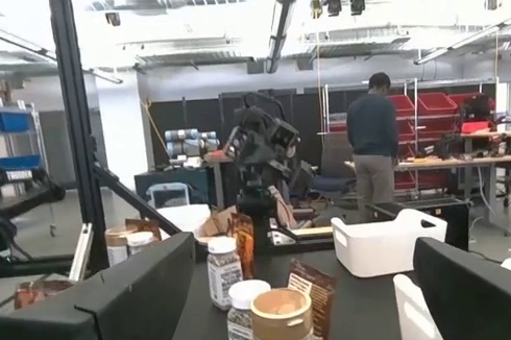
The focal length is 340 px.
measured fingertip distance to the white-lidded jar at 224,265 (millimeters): 431
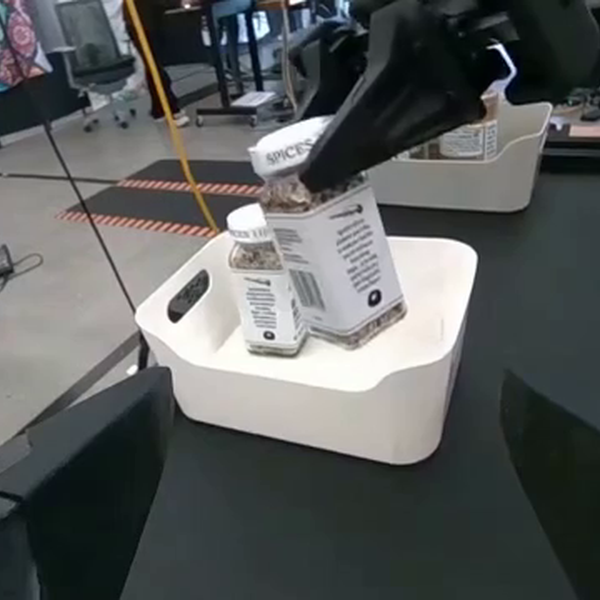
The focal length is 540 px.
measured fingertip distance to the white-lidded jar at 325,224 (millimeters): 144
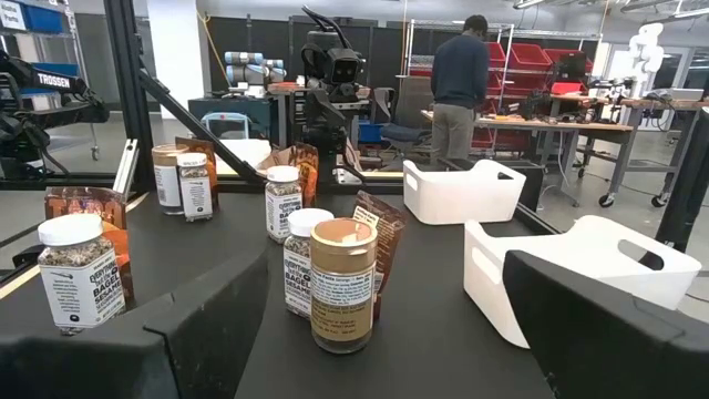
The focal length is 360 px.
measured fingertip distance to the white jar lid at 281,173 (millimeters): 419
